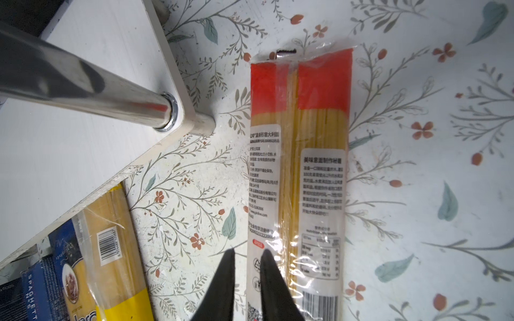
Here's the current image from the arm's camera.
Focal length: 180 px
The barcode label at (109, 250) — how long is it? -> around 3.8 centimeters
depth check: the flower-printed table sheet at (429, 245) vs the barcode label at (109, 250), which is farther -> the barcode label
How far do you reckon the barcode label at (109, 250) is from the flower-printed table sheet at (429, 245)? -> around 32.9 centimeters
